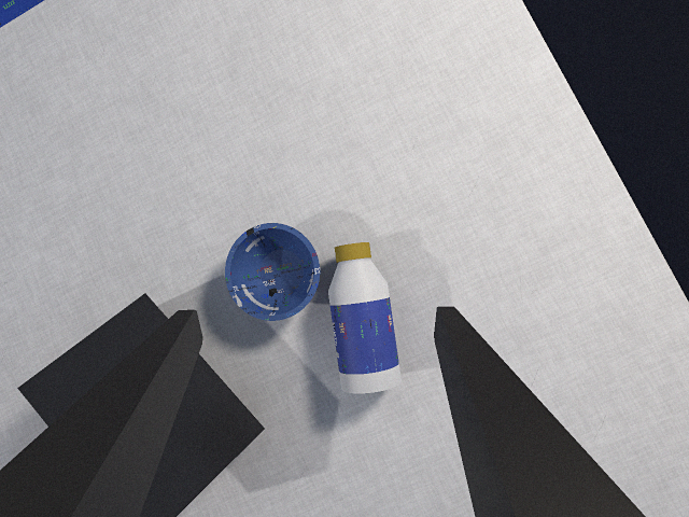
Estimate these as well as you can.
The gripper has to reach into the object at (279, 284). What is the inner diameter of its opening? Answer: 7.3 centimetres.
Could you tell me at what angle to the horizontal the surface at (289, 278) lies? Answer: 0 deg.
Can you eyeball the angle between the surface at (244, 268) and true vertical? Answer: 31 deg.
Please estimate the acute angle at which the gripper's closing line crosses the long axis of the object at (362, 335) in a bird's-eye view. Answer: 83 deg.
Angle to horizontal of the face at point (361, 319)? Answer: 4 deg.
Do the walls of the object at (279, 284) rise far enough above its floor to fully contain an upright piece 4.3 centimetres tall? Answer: No.
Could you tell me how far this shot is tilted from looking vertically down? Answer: 8 deg.
